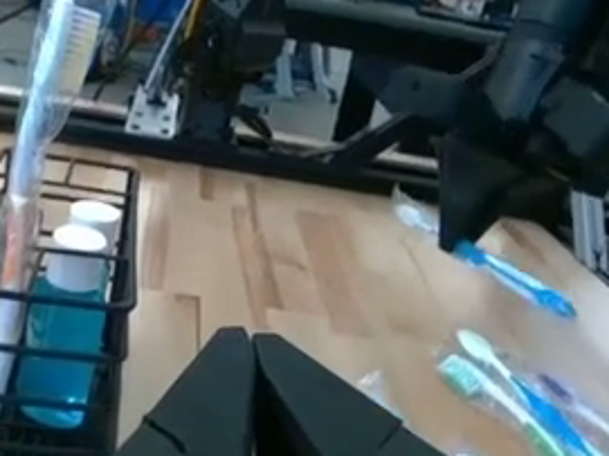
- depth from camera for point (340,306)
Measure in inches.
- About 16.7 in.
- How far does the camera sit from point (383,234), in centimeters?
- Its depth is about 52.2 cm.
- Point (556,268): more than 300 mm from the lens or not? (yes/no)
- Yes
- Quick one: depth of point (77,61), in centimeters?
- Depth: 23.7 cm.
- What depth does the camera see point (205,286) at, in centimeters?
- Around 40.4 cm.
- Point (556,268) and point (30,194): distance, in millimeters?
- Around 412 mm, point to point.
